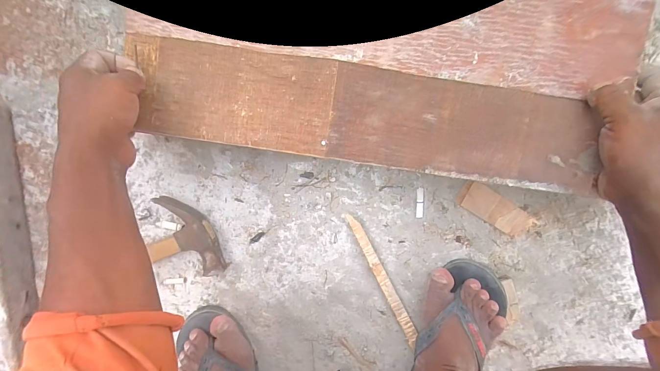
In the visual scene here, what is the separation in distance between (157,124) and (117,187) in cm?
10.0

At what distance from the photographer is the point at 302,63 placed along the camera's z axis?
0.32m

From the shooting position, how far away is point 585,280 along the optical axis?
0.44 m

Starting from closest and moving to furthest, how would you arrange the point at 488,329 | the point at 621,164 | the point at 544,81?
the point at 621,164 → the point at 544,81 → the point at 488,329

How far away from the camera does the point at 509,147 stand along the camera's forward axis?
315 mm

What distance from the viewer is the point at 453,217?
43.1 cm

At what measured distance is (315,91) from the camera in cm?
32.7

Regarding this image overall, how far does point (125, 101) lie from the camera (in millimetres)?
273

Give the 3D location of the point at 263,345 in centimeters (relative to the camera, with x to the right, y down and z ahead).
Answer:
(-9.9, 23.9, 46.2)

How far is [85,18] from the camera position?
40.6cm

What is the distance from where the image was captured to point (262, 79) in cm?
33.0

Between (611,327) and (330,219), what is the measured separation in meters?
0.44

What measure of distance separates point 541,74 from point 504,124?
5.7 centimetres

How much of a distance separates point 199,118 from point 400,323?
0.38 metres

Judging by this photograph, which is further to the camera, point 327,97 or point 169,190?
point 169,190

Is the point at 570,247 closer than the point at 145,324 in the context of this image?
No

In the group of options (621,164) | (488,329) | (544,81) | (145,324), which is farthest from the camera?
(488,329)

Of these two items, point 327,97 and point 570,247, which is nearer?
point 327,97

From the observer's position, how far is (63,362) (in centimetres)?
19.5

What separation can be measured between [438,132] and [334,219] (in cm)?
18.6

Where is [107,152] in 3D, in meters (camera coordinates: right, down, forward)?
(-0.188, -0.028, 0.262)

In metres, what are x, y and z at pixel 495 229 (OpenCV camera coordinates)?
(0.231, 0.061, 0.432)

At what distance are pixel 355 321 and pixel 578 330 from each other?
0.33 m
